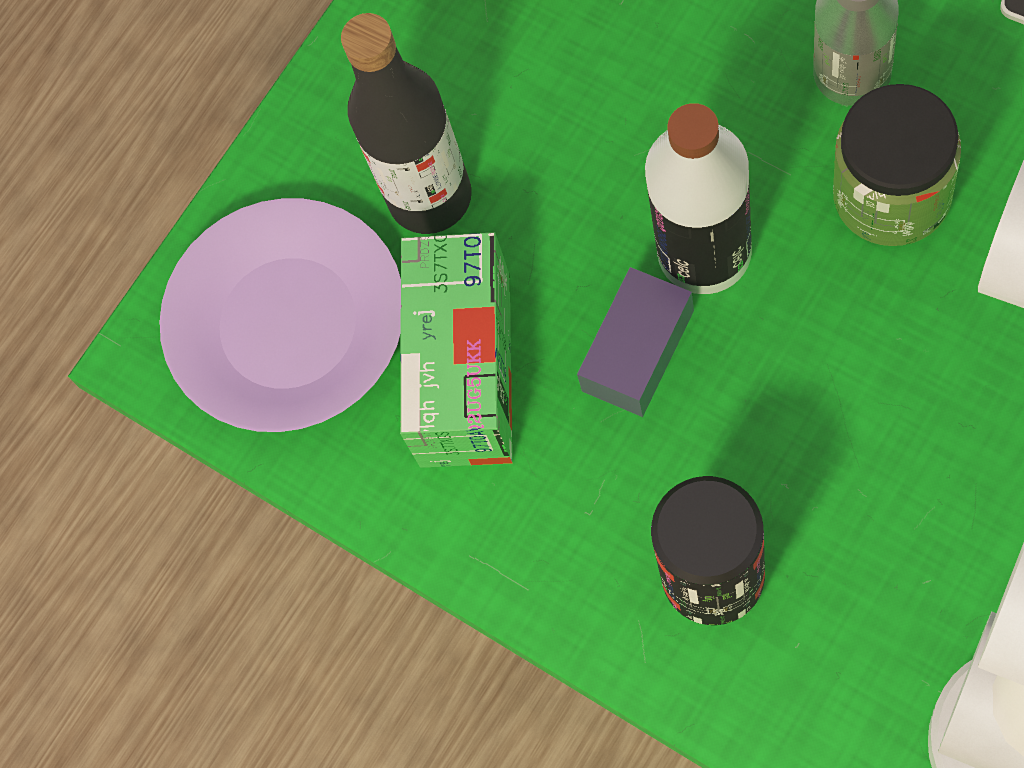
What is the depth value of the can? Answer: about 3.9 feet
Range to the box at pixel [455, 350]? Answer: about 4.3 feet
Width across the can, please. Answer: about 0.2 feet
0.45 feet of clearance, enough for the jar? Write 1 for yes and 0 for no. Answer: 1
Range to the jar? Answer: about 4.2 feet
